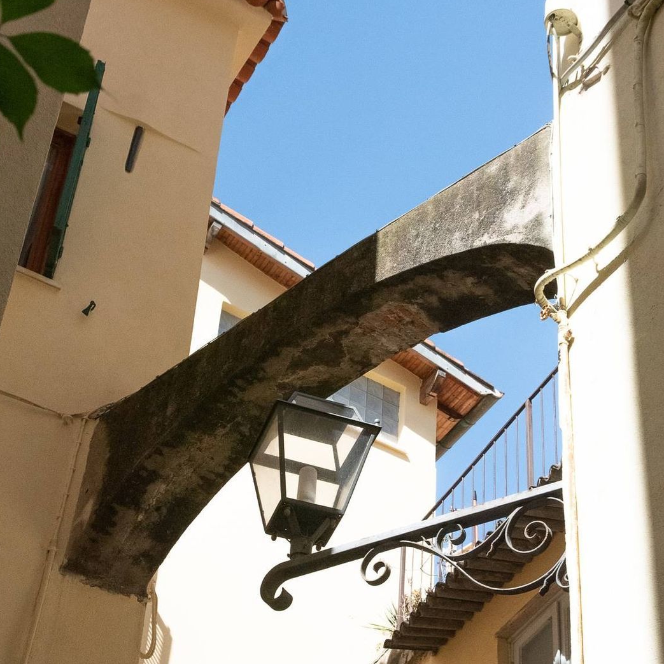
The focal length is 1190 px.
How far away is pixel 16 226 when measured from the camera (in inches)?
135

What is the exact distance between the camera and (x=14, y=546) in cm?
604

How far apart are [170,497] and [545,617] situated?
278cm

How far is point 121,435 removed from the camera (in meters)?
6.34

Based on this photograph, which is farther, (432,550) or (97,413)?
(97,413)

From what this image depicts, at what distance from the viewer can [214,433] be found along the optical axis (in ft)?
19.8

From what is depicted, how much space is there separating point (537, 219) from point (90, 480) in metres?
2.89

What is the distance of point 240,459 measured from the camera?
245 inches

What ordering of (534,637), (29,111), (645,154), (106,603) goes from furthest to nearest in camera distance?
(534,637)
(106,603)
(645,154)
(29,111)

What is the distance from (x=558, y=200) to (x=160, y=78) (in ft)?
14.9

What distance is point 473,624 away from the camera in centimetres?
840

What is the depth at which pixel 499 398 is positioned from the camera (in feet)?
49.0

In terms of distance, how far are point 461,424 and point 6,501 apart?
374 inches

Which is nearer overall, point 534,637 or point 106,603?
point 106,603

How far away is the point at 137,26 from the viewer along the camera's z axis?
8621 mm

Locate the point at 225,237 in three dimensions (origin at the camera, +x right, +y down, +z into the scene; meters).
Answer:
(-1.22, -1.09, 13.69)

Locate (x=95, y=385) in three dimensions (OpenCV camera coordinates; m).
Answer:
(-1.34, 0.30, 6.78)

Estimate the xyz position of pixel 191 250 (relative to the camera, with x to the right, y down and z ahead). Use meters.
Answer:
(-0.92, -0.54, 7.82)

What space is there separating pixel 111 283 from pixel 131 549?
1.71m

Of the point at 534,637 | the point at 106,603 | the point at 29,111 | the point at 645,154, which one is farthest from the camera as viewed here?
the point at 534,637

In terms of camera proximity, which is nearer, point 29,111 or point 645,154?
point 29,111

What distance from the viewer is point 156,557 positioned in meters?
6.51

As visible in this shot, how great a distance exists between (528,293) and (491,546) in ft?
3.87
